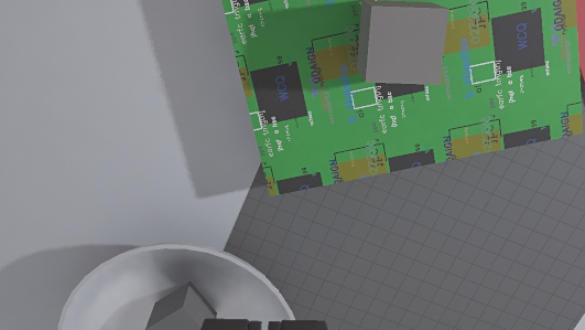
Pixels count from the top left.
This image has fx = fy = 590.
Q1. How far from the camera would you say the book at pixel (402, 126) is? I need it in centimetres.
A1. Around 37 cm

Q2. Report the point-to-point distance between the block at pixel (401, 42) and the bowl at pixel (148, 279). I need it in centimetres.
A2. Around 26 cm

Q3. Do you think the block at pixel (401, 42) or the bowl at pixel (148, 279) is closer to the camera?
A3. The block

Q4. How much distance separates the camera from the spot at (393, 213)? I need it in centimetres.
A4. Around 43 cm

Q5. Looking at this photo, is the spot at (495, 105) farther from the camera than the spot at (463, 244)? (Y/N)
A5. N

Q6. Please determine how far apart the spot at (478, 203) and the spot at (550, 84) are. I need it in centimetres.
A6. Around 10 cm

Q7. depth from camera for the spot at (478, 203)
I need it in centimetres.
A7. Around 42 cm

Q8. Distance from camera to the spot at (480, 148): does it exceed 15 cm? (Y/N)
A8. Y

